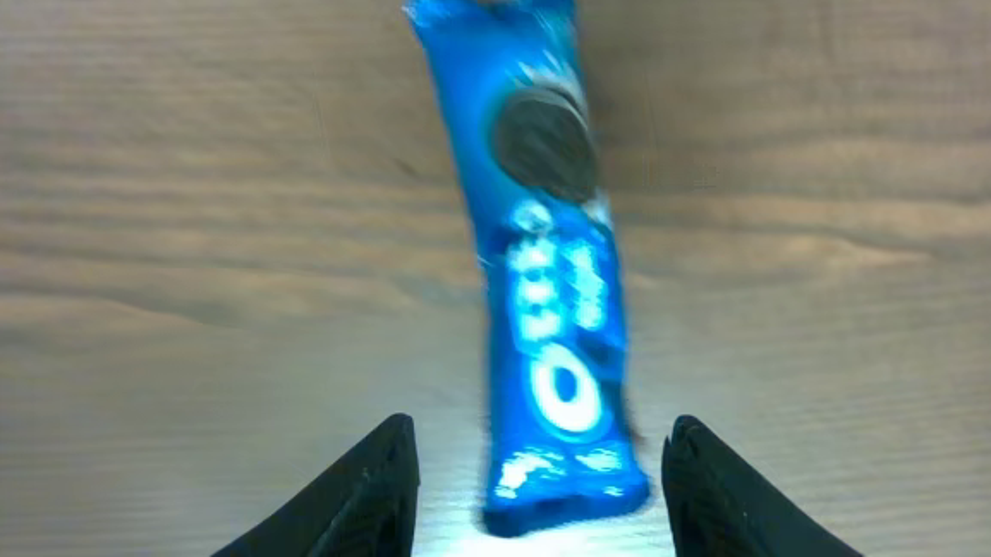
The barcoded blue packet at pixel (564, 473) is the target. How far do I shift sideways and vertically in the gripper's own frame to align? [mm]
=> It's 10 mm right and 73 mm down in the gripper's frame.
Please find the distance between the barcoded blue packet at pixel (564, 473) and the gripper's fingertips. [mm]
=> Looks like 94 mm.
